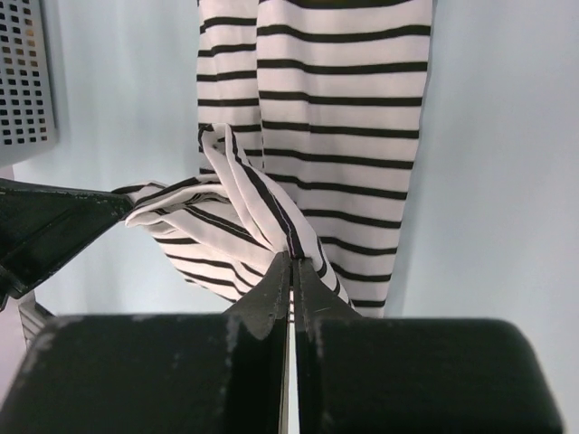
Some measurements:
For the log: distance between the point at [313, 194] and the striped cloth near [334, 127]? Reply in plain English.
Taking depth into account, the point at [313, 194] and the striped cloth near [334, 127] are 4.7 centimetres apart.
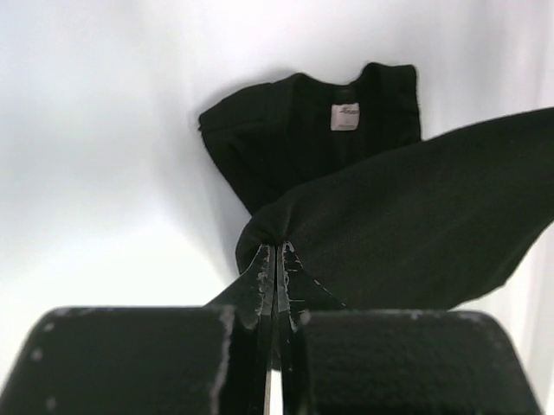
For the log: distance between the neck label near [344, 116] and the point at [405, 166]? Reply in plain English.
Taking depth into account, the neck label near [344, 116] and the point at [405, 166] are 7.1 centimetres apart.
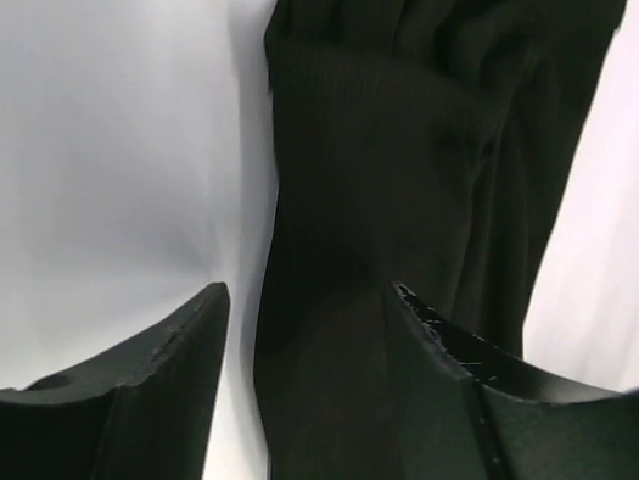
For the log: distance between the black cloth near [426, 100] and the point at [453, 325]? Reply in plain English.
Taking depth into account, the black cloth near [426, 100] and the point at [453, 325] are 8.6 centimetres apart.
